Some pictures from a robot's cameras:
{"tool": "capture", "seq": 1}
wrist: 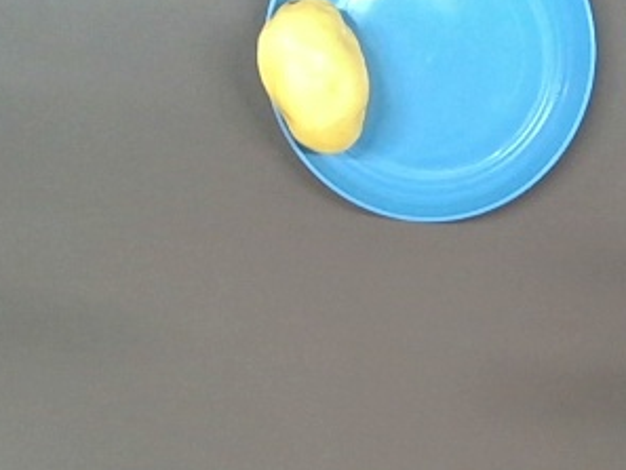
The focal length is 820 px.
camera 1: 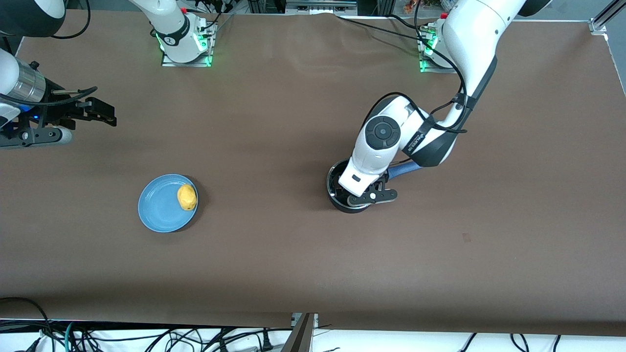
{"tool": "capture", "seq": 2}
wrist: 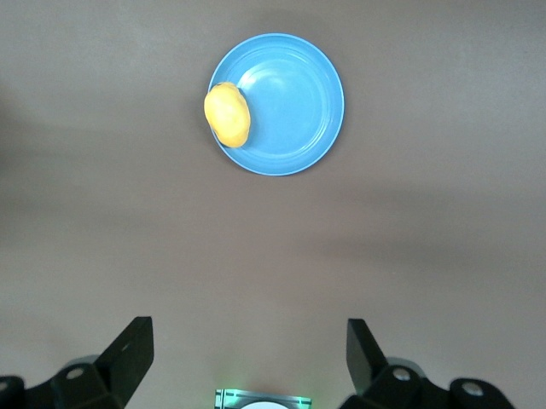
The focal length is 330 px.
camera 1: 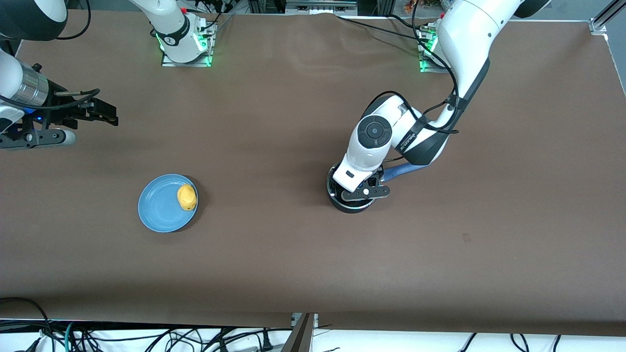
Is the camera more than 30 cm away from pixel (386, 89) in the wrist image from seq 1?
yes
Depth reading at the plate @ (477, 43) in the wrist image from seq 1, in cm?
approx. 50.5 cm
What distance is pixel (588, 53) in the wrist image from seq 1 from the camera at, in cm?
approx. 48.9 cm
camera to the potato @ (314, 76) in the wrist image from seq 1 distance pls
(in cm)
approx. 46.4 cm
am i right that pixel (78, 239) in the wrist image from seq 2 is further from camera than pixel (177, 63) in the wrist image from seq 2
yes
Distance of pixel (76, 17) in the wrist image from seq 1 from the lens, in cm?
approx. 54.5 cm
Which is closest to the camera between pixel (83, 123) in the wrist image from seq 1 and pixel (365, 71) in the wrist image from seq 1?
pixel (365, 71) in the wrist image from seq 1
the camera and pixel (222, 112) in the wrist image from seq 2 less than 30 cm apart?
no
